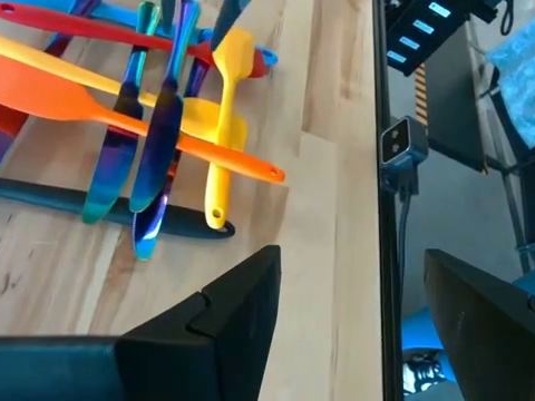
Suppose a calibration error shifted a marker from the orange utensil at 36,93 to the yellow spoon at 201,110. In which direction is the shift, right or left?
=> right
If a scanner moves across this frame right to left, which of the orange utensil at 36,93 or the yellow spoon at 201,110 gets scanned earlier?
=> the yellow spoon
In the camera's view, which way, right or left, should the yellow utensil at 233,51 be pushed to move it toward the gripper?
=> right
